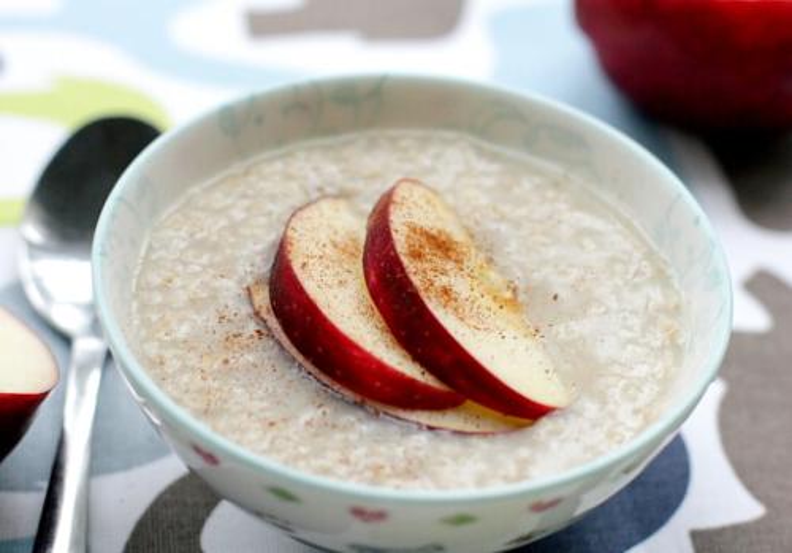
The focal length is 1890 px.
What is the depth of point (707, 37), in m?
0.562
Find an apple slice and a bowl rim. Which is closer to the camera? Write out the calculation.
Apple slice: pixel (412, 415), depth ≈ 42.3 cm
Bowl rim: pixel (373, 490), depth ≈ 38.5 cm
Depths: 38.5 < 42.3
Closer: bowl rim
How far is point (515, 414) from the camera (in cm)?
42.3
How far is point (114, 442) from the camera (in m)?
0.479
